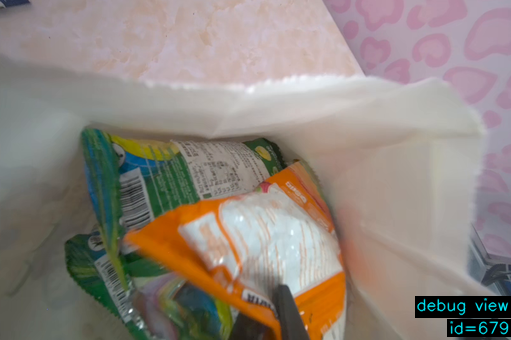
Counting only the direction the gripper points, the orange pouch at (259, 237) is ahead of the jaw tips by 0.006 meters.
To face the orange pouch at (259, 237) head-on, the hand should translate 0.002 meters to the left and 0.028 meters up.
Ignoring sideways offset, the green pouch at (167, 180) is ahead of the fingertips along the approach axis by 0.038 meters.
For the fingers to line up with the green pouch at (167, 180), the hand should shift 0.050 meters to the left.
